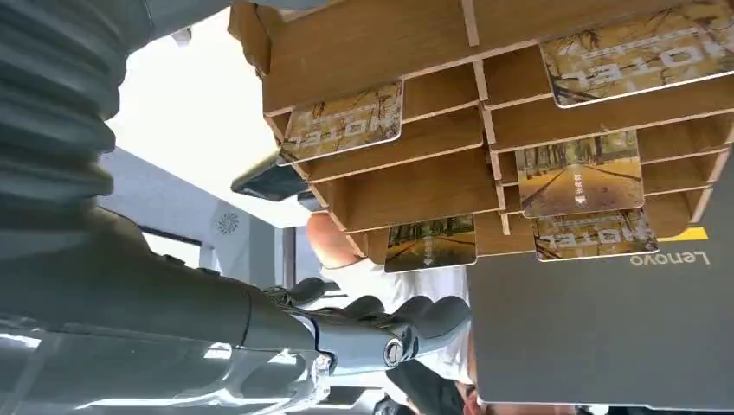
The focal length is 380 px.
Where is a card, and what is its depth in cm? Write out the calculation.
Position in the image: (432, 244)
Edges: (388, 248), (475, 239)
Size in the image = √((475 − 388)² + (248 − 239)²) = 87 px
Actual size ≈ 5.2 cm
Depth = focal length × actual size ÷ size in the image = 380 × 5.2 ÷ 87 = 22.7 cm
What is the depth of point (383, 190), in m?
0.249
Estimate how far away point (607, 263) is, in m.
0.343
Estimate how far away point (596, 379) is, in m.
0.304
